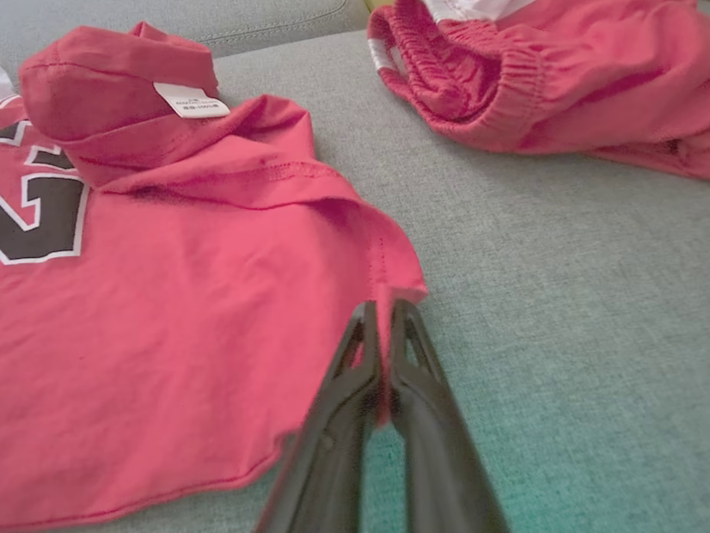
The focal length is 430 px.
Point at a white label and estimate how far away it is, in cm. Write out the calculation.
Location: (190, 101)
Opposite edges: (164, 99), (228, 109)
Apparent span = sqrt((228 - 164)^2 + (109 - 99)^2) = 65 px
Physical span: about 2.8 cm
Depth = focal length * physical span / apparent span = 430 * 2.8 / 65 = 18.5 cm
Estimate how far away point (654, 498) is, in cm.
11.0
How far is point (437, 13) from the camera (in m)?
0.193
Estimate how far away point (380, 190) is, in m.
0.187
